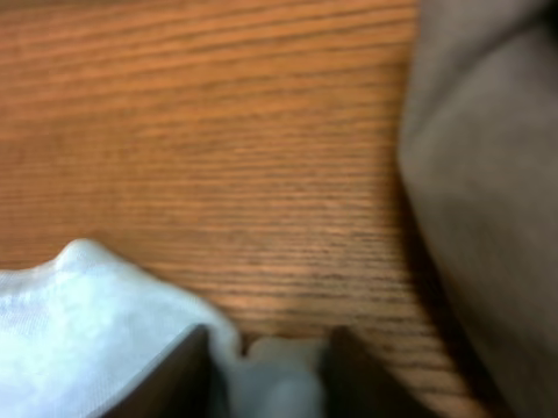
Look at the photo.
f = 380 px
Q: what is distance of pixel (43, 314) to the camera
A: Depth: 11cm.
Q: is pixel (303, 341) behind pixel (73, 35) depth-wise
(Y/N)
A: N
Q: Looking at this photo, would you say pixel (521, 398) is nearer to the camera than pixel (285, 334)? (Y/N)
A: Y
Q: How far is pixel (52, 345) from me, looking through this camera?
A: I'd estimate 10cm.
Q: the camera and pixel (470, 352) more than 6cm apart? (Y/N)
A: Y
